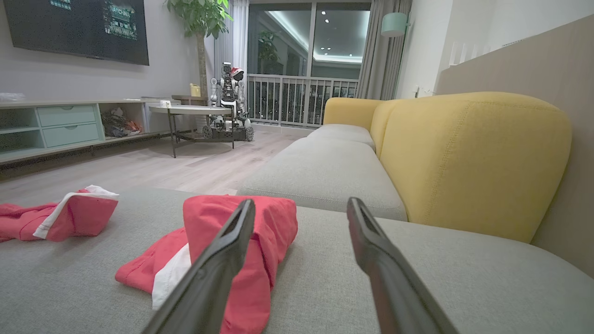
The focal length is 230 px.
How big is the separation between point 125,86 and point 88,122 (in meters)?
0.845

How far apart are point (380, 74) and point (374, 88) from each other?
0.672 ft

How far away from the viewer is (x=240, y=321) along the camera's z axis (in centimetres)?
22.2

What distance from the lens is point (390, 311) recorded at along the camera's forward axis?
2.48 inches

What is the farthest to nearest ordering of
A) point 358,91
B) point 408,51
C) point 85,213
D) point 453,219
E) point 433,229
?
point 358,91 > point 408,51 > point 453,219 > point 433,229 > point 85,213

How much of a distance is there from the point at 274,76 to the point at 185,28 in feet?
4.968

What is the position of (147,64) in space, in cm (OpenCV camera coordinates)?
(-176.3, -143.0, 264.2)

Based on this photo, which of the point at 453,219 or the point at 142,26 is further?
the point at 142,26

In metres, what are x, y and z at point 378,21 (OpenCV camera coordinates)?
(1.204, -2.445, 3.328)

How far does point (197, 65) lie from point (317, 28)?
2053mm

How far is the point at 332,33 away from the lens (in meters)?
3.740

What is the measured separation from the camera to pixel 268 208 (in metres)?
0.305

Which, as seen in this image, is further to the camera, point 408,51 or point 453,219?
point 408,51

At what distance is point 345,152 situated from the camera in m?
1.203

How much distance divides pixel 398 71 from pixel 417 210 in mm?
3417

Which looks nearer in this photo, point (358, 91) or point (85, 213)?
point (85, 213)

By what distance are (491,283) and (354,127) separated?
2382 millimetres

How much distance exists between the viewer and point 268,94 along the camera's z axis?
4.236m

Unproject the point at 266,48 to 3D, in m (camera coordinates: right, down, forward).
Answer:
(-0.558, -2.510, 4.131)

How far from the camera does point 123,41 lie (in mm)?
2299

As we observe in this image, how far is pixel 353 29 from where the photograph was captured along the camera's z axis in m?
3.643

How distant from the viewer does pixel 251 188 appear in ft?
2.480

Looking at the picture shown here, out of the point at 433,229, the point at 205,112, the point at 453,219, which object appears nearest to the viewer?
the point at 433,229
